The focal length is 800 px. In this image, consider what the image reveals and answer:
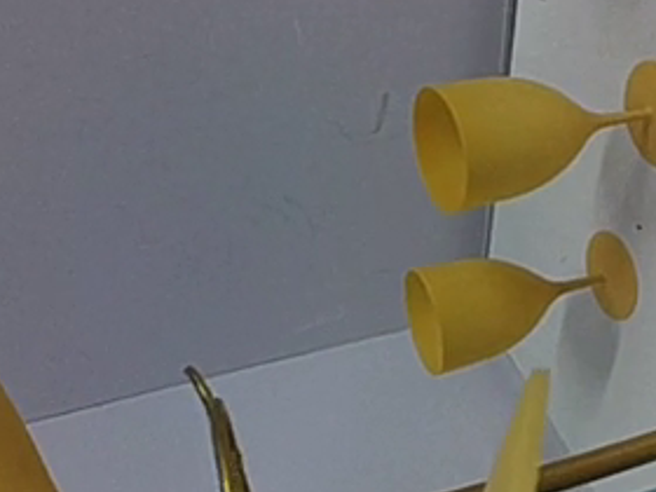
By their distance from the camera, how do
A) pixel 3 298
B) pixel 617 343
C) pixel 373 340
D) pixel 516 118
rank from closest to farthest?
pixel 516 118 → pixel 617 343 → pixel 3 298 → pixel 373 340

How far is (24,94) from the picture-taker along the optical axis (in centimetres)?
66.9

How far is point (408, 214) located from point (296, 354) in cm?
22.0

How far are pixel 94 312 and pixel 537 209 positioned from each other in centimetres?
46.7

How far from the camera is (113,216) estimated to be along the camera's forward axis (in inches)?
30.21

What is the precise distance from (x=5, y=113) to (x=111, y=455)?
0.394 meters

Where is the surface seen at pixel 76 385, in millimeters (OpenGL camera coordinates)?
(-291, -155, -877)

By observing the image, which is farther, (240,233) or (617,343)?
(240,233)

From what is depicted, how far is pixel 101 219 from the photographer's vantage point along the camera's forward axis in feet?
2.512

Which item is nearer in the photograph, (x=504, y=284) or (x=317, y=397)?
(x=504, y=284)

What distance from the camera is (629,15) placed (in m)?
0.520

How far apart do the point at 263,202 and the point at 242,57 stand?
16.1 cm

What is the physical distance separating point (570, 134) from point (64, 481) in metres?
0.653

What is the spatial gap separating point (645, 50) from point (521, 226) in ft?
0.949

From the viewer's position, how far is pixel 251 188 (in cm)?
79.3

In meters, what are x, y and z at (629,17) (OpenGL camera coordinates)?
(0.209, 0.164, -0.521)

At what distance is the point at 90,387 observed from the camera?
2.909 feet

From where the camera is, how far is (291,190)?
0.809 meters

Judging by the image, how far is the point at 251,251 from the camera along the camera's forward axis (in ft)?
2.757

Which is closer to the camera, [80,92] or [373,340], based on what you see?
[80,92]

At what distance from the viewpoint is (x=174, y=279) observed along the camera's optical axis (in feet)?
2.730

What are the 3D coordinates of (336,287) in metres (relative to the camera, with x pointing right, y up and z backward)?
(0.009, -0.046, -0.899)

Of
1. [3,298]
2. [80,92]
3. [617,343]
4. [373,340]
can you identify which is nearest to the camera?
[617,343]
